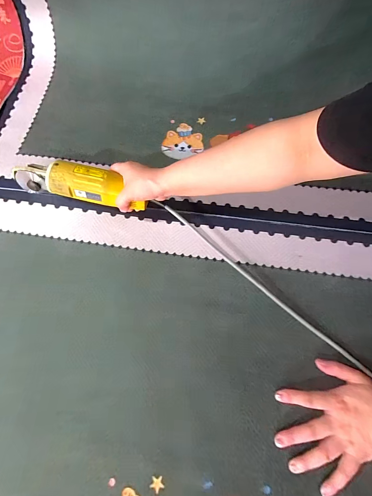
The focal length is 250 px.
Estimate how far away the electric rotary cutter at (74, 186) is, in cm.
43.9
